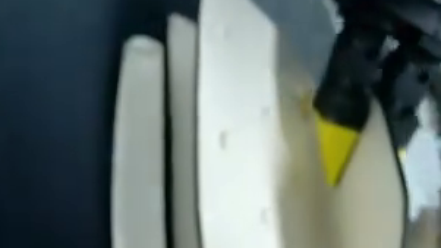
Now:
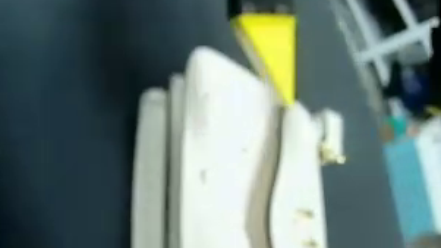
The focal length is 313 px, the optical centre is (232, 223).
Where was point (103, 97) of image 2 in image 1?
[82, 35]
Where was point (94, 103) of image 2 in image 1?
[70, 41]
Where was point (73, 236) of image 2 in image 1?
[35, 227]
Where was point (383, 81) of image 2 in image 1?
hidden
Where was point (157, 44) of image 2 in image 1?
out of view
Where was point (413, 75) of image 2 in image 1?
hidden
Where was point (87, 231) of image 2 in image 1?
[54, 218]
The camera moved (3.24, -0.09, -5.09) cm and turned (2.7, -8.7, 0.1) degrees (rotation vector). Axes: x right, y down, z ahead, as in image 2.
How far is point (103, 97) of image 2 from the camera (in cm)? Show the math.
Match in image 1: (82, 35)
Lens distortion: too large to triangulate
Depth by eye ≈ 18.1 cm
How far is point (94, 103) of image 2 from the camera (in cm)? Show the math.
Match in image 1: (70, 41)
Lens distortion: too large to triangulate
Depth by eye ≈ 17.7 cm
